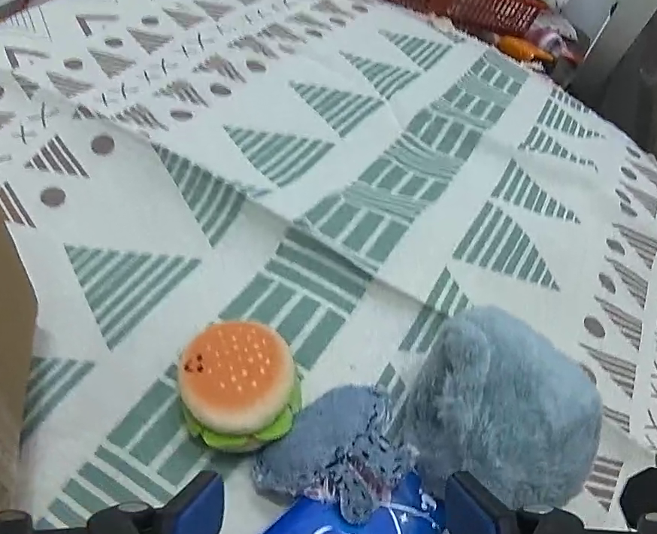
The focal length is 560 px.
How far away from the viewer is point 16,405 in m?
0.189

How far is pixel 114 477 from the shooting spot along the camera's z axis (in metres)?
0.206

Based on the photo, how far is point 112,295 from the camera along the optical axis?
27.1 centimetres

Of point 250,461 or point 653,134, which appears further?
point 653,134

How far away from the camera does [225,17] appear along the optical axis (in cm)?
49.0

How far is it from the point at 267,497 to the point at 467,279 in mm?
170

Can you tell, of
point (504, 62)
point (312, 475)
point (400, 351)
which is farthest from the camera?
point (504, 62)

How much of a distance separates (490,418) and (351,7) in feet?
1.644

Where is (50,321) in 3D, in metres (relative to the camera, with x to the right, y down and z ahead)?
(-0.139, 0.023, 0.255)

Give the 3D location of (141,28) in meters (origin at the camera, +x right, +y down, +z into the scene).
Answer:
(-0.165, -0.218, 0.451)

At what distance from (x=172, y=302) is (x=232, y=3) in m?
0.374

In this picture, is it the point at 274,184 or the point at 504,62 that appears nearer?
the point at 274,184

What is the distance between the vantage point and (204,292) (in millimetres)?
281

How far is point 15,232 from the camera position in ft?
0.941

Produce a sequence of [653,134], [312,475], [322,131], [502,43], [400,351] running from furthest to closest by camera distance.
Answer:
[653,134]
[502,43]
[322,131]
[400,351]
[312,475]

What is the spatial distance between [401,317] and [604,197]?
0.239 metres

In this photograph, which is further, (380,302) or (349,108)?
(349,108)

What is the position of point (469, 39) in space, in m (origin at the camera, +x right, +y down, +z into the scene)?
(0.155, -0.261, 0.584)

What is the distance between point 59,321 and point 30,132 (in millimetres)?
153

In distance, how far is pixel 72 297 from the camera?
10.50 inches

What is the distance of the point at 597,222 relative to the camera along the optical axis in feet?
1.289

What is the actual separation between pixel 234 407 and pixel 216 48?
0.345 m

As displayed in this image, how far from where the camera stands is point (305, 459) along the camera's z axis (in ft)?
0.670
